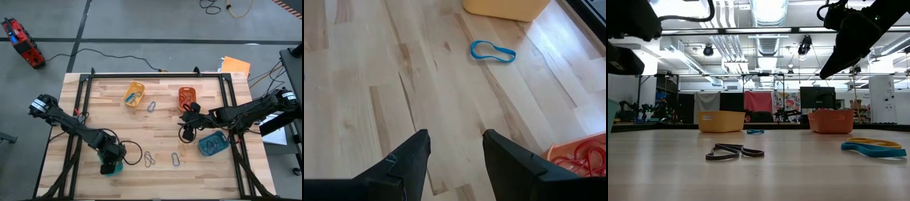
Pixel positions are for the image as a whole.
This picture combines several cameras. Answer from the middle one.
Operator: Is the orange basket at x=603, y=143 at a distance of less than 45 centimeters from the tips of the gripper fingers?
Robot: Yes
